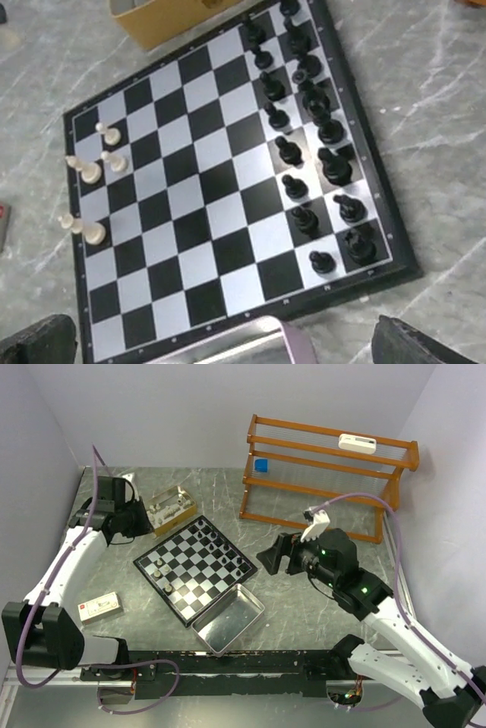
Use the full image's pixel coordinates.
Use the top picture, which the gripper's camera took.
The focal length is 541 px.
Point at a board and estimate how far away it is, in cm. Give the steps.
Position in the image: (229, 166)
Edge pixels: (71, 229), (367, 123)
Size in the image = sqrt((367 - 71)^2 + (229 - 123)^2) = 314 px
Real size: about 25.8 cm
Depth = focal length * real size / size in the image = 541 * 25.8 / 314 = 44.5 cm
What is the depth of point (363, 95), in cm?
42.1
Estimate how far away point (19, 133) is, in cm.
60.8
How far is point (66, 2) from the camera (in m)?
0.636
